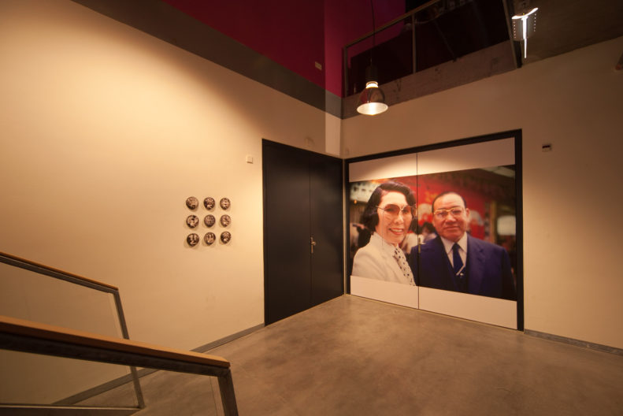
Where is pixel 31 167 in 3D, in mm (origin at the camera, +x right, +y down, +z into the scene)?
(-2198, -315, 2193)

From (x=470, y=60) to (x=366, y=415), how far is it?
4.49m

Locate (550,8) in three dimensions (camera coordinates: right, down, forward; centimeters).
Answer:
(232, -192, 235)

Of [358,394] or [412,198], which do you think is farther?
[412,198]

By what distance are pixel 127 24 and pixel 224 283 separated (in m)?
2.87

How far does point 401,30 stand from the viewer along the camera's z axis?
15.5 feet

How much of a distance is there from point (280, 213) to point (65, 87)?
8.21 ft

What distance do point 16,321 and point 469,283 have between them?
4236 millimetres

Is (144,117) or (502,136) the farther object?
(502,136)

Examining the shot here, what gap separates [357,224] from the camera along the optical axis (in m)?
4.84

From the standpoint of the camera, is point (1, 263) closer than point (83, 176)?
Yes

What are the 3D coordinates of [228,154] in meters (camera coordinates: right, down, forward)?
(-1.03, -0.67, 3.34)

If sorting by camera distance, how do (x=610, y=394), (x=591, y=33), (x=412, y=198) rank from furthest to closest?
1. (x=412, y=198)
2. (x=591, y=33)
3. (x=610, y=394)

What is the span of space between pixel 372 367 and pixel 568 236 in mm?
2789

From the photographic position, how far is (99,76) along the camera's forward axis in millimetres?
2491

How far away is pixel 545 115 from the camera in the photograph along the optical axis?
9.87 feet

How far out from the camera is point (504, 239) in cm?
328

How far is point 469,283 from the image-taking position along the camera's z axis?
11.5 ft

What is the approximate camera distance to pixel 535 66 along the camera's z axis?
312 centimetres

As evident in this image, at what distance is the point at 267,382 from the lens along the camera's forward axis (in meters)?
2.42

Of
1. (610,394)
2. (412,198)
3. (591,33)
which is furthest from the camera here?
(412,198)

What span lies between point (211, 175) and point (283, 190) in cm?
112

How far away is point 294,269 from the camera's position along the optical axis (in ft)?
13.2
